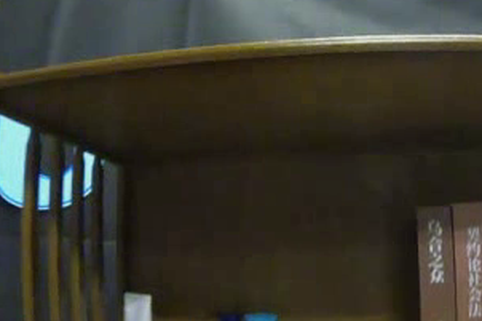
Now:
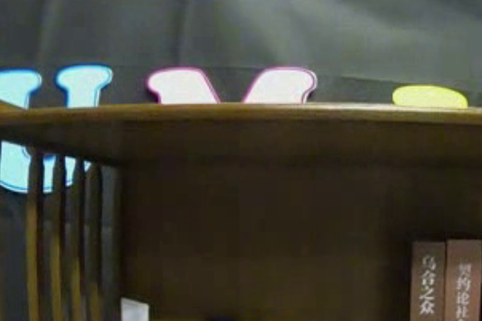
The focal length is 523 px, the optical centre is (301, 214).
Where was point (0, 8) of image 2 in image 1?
[8, 33]
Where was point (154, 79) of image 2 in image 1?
hidden
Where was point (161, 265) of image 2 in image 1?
[168, 263]
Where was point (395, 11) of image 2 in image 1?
[393, 16]
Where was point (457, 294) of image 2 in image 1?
[467, 260]
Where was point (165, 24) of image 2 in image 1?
[168, 40]
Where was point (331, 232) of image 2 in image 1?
[337, 218]
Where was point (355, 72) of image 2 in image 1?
hidden
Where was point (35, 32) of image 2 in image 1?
[43, 53]
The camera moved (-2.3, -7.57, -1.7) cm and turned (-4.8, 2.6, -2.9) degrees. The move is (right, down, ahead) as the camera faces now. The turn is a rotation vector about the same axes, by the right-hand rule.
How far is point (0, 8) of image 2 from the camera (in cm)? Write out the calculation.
Same point in image 1: (8, 33)
Lens distortion: too large to triangulate
Depth ≈ 101.8 cm
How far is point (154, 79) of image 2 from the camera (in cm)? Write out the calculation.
Same point in image 1: hidden, so can't triangulate
Depth ≈ 103.2 cm
